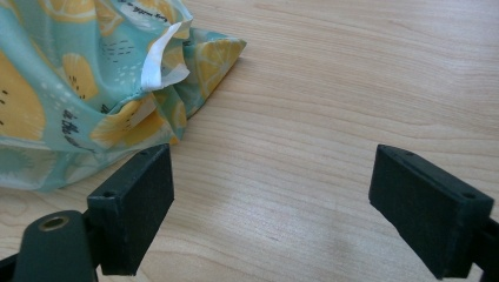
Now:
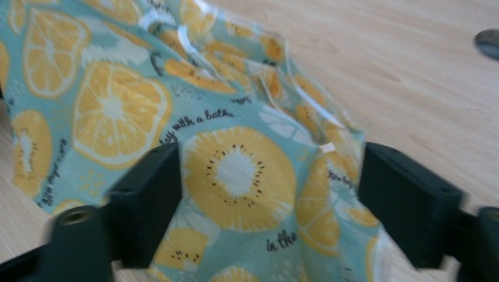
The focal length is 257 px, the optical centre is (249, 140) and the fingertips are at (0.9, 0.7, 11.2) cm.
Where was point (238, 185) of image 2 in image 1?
out of view
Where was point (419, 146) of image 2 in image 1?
[262, 10]
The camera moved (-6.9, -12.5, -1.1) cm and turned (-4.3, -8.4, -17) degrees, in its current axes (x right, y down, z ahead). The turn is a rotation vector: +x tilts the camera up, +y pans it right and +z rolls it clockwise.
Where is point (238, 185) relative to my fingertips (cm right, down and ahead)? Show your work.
Match in image 1: out of view, so can't triangulate
Depth by eye ≈ 11.6 cm
Right of the camera = (x − centre x) × depth / focal length = (238 − 249) × 11.6 / 257 = -0.5 cm
Down from the camera = (y − centre y) × depth / focal length = (185 − 140) × 11.6 / 257 = 2.0 cm
Offset = (right, down, depth) − fingertips = (-0.5, 2.0, 11.6) − (0.9, 0.7, 11.2) = (-1.4, 1.3, 0.4) cm
Would closing now pinch that exact spot? maybe
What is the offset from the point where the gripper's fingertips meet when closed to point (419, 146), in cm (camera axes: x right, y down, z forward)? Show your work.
Match in image 1: (262, 10)
Lens distortion: small
With the camera's turn undone = (262, 10) rotated by (4.3, 8.4, 17) degrees = (345, -3)
Disparity in y = -3 − 146 = -149 px
Pixels from centre = -3 − 140 = -143 px
Depth = (focal length × move down − pixels from centre × move ahead) / disparity = (257 × (-12.5) − (-143) × (-1.1)) / (-149) = (-3212.5 − 157.3) / (-149) = -3369.8 / (-149) = 22.6 cm
Right of the camera ≈ 15.2 cm
Down from the camera ≈ 0.5 cm
Offset = (right, down, depth) − fingertips = (15.2, 0.5, 22.6) − (0.9, 0.7, 11.2) = (14.3, -0.2, 11.4) cm
Would closing now pinch that exact spot? no
